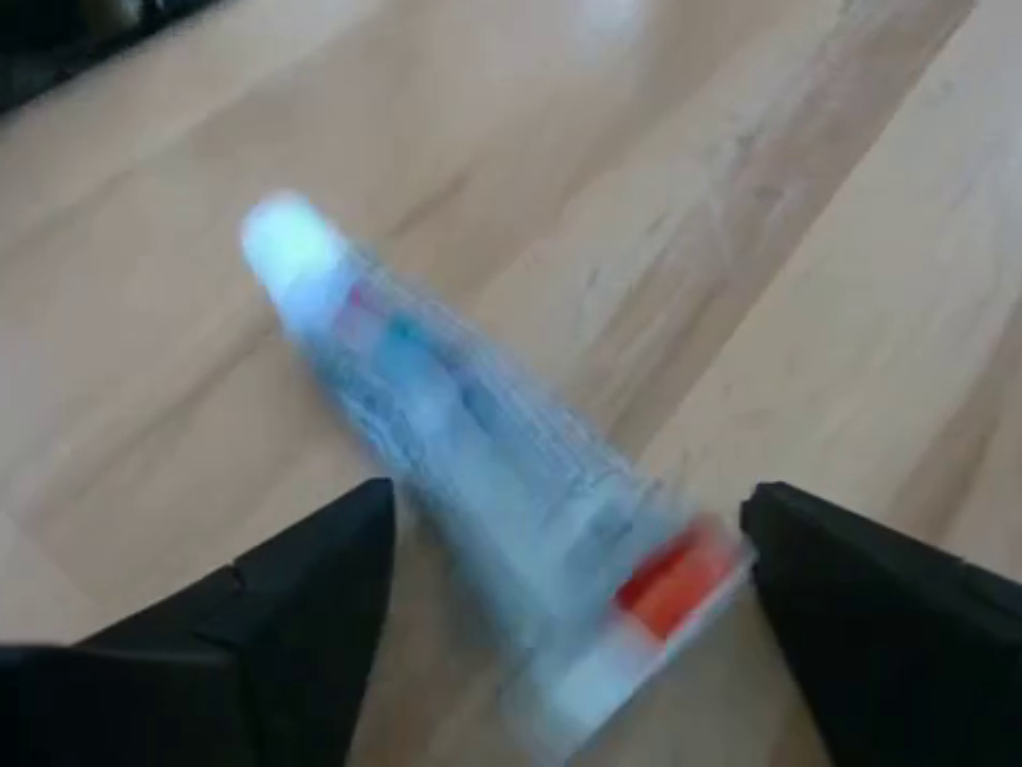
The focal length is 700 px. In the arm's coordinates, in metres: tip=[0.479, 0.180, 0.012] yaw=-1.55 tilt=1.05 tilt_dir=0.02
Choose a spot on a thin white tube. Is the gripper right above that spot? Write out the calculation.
Thin white tube: at (477, 446)
Going straight down, the gripper lands at: (569, 508)
Gap right in the picture ≈ -0.014 m
Gap up in the picture ≈ 0.000 m
Picture right, in the arm's axes = (cos(yaw), sin(yaw)) = (cos(-1.55), sin(-1.55)) = (0.021, -1.000)
Picture up, in the arm's axes = (-sin(yaw), cos(yaw)) = (1.000, 0.021)
Move = gap right · picture right + gap up · picture up = -0.014 · (0.021, -1.000) + 0.000 · (1.000, 0.021) = (0.000, 0.014) m
Target = tip + move = (0.479, 0.180) + (0.000, 0.014) = (0.479, 0.194) m
Length of the move = √(0.000² + 0.014²) = 0.014 m
Lined up (within 0.02 m)? 0.014 < 0.02, so yes
